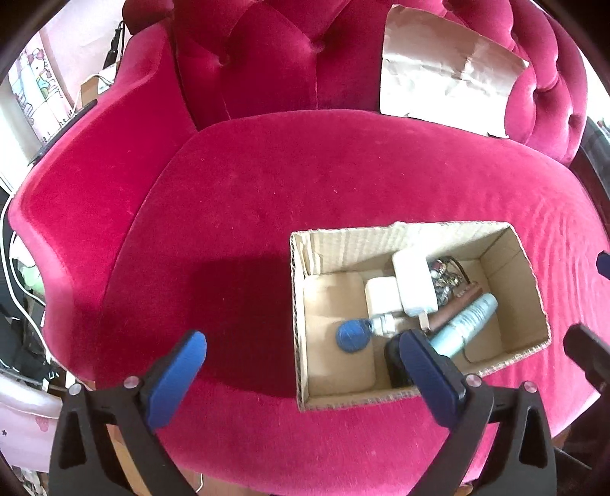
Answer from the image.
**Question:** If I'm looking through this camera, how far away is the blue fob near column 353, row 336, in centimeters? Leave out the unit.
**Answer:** 18.7

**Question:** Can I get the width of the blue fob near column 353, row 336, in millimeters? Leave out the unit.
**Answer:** 31

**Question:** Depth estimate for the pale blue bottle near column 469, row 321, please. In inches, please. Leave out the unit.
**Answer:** 6.3

